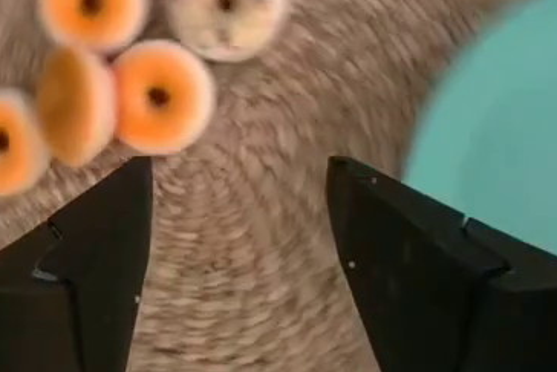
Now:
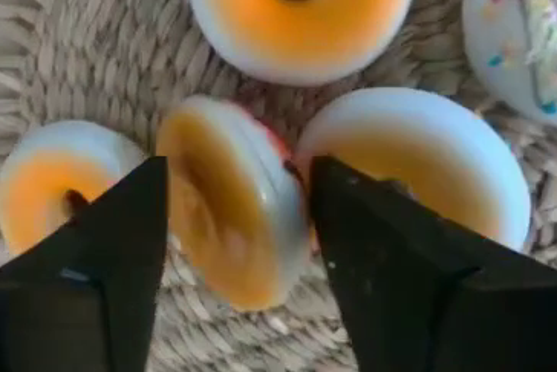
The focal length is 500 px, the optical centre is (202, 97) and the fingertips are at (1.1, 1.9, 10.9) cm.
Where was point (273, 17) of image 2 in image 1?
[82, 22]
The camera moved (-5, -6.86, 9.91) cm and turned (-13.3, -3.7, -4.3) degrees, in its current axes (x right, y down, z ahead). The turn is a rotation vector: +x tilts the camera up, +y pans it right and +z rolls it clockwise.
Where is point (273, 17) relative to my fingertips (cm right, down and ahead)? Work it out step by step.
Match in image 1: (82, 22)
Lens distortion: small
With the camera's turn undone = (82, 22) rotated by (13.3, 3.7, 4.3) degrees = (120, -110)
Disparity in x = 120 − 273 = -153 px
Pixels from centre = 120 − 202 = -82 px
Depth = (focal length × move right − pixels from centre × move ahead) / disparity = (500 × (-5) − (-82) × 9.91) / (-153) = (-2500 − (-812.62)) / (-153) = -1687.38 / (-153) = 11.0 cm
Right of the camera = (x − centre x) × depth / focal length = (273 − 202) × 11.0 / 500 = 1.6 cm
Down from the camera = (y − centre y) × depth / focal length = (17 − 97) × 11.0 / 500 = -1.8 cm
Offset = (right, down, depth) − fingertips = (1.6, -1.8, 11.0) − (1.1, 1.9, 10.9) = (0.5, -3.7, 0.1) cm
If I closed now, would that point be between the fingertips? no
